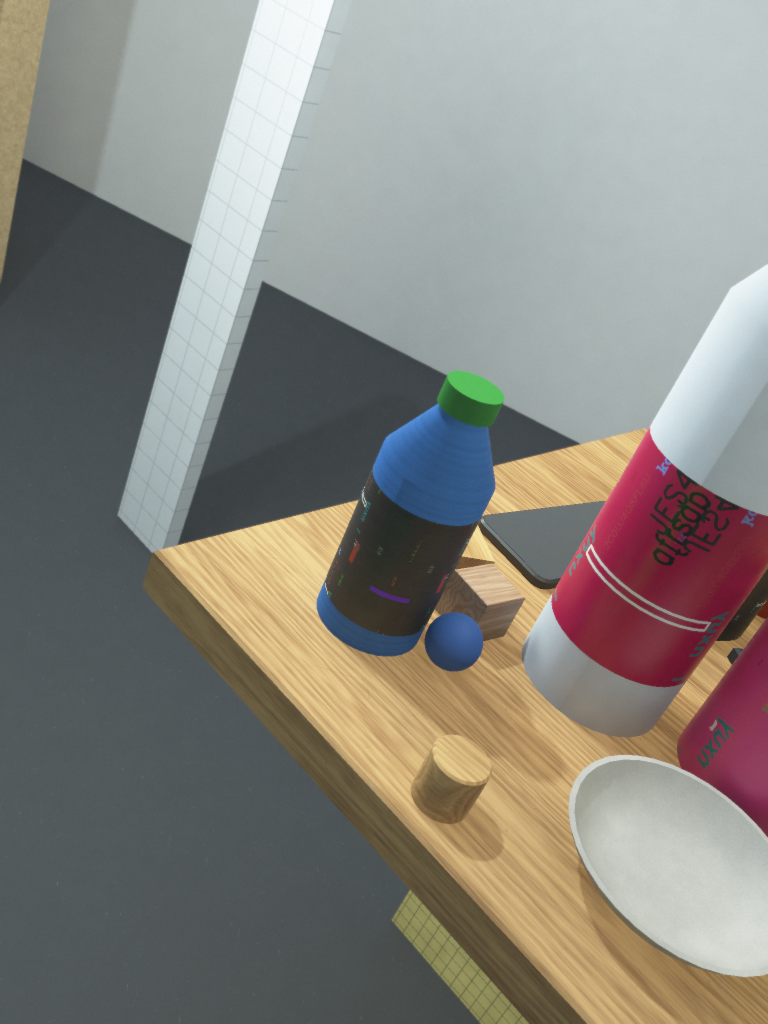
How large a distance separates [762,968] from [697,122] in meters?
2.793

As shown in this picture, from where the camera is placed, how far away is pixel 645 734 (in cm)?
56.8

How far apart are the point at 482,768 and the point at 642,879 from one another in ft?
0.314

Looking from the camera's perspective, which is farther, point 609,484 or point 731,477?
point 609,484

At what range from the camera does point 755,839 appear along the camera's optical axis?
19.54 inches

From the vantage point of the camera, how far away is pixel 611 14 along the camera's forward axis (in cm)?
277.0

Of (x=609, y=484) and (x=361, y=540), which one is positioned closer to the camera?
(x=361, y=540)

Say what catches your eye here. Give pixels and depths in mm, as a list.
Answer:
- bottle (413, 521): 493 mm
- bowl (675, 862): 488 mm

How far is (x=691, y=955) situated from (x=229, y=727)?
1.385 metres

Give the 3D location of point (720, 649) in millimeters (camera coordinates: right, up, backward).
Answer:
(224, -92, -673)

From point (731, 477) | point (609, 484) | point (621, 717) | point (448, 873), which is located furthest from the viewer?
point (609, 484)

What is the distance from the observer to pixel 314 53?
153.3cm

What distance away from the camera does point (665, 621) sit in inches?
20.18

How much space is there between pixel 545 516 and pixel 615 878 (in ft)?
0.993

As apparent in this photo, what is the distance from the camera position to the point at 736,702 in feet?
1.692

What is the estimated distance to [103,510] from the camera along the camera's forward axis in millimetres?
2114

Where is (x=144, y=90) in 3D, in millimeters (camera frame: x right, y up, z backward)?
(-785, 1382, -3311)

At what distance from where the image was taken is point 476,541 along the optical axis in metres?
0.614
